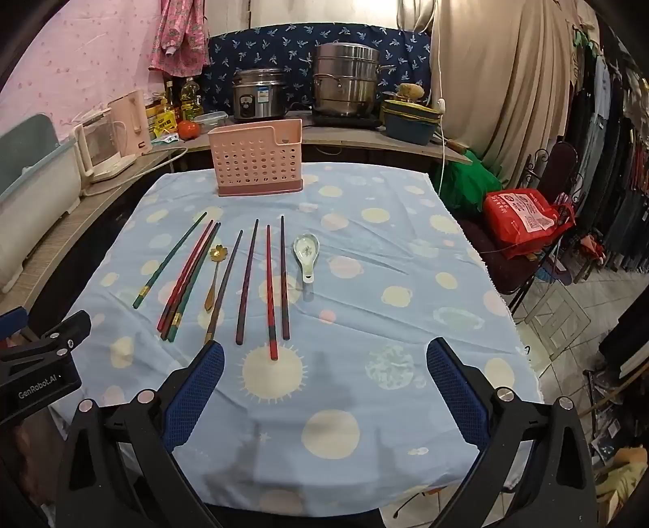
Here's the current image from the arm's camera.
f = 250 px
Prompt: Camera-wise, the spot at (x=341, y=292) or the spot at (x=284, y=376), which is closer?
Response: The spot at (x=284, y=376)

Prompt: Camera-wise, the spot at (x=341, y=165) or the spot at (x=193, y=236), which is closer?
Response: The spot at (x=193, y=236)

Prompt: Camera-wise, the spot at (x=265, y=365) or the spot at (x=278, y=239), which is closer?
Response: The spot at (x=265, y=365)

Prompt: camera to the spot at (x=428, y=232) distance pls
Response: About 41.2 centimetres

